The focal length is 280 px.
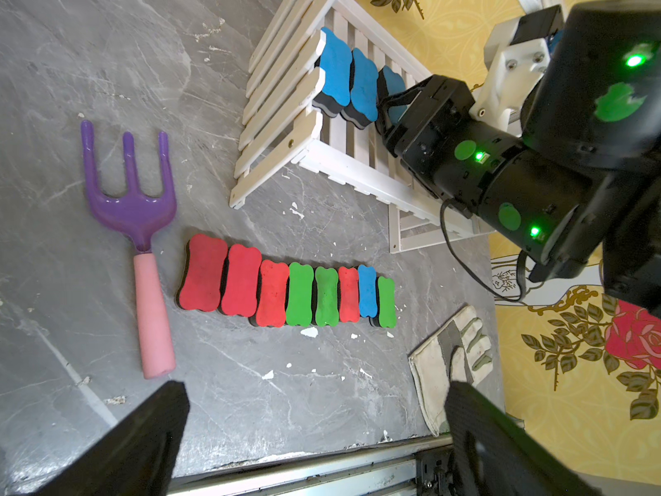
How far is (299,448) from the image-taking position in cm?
32.3

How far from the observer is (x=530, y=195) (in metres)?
0.175

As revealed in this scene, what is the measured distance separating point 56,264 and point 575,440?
0.914m

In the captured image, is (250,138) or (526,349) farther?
(526,349)

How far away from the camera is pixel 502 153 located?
0.193m

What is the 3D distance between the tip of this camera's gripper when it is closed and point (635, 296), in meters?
0.171

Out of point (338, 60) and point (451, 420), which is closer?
point (451, 420)

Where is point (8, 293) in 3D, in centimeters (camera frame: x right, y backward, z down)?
(-24.5, -19.4, 3.2)

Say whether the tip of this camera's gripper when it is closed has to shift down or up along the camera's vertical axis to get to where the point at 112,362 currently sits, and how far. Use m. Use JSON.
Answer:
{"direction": "down", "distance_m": 0.044}

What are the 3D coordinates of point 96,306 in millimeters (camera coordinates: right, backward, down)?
(-202, -226, 47)

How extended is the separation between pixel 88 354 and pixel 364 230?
0.370 m

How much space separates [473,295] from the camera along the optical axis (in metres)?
0.655

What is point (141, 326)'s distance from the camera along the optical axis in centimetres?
23.1

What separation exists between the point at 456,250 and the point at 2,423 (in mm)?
696

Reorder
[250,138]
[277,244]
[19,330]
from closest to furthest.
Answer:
[19,330] → [250,138] → [277,244]

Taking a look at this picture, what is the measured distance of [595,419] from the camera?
1.994 ft

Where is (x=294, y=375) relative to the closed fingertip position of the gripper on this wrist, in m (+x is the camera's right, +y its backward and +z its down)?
(-0.038, -0.239, 0.095)

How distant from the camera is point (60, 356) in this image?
0.207 m

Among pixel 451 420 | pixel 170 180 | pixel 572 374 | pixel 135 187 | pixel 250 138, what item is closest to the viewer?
pixel 451 420

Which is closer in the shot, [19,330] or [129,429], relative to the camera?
[129,429]

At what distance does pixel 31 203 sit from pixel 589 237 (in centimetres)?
39.9

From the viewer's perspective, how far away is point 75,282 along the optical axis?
8.63 inches

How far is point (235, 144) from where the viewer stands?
1.107 ft

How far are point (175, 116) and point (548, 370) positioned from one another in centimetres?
86.9

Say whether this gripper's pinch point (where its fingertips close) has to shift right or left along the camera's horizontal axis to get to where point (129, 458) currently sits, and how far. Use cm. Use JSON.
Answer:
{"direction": "left", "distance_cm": 4.7}

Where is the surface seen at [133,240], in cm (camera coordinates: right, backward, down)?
(-18.3, -24.3, -0.7)

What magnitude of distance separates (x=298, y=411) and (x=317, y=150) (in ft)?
0.911
